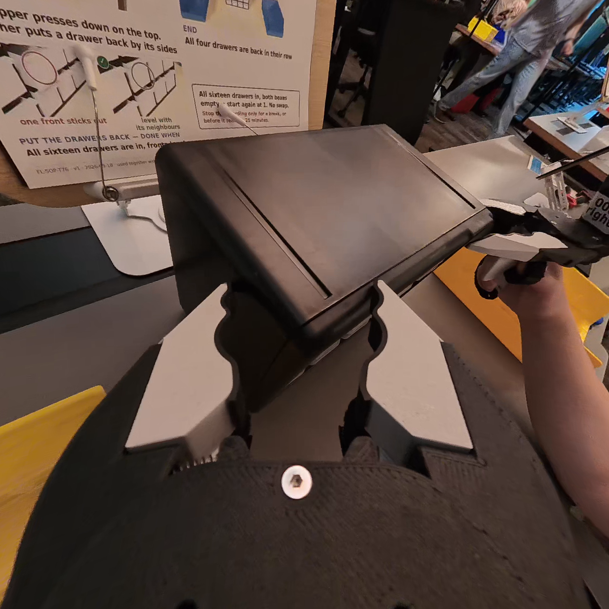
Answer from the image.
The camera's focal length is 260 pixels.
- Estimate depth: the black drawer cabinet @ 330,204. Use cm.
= 17.9
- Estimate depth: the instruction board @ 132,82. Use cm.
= 20.2
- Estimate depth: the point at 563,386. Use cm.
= 34.2
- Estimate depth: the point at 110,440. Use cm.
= 6.1
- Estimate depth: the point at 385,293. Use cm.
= 11.8
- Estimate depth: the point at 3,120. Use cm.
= 17.1
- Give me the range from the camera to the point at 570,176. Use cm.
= 125.7
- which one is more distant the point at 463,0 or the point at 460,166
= point at 463,0
